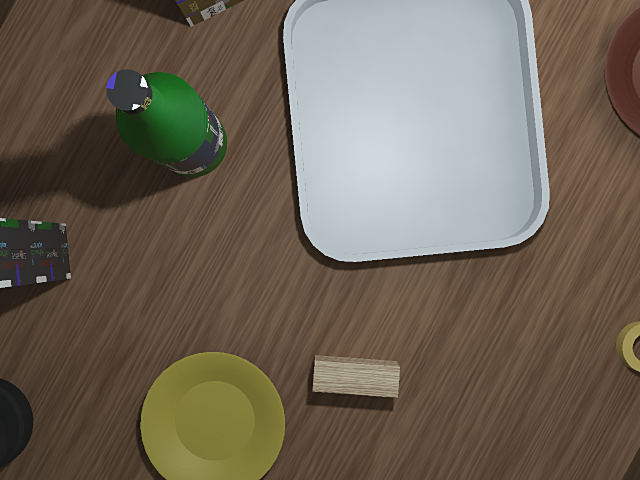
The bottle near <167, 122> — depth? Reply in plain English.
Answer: Depth: 0.653 m.
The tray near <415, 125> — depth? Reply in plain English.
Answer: Depth: 0.878 m.
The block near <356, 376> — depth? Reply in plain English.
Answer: Depth: 0.837 m.
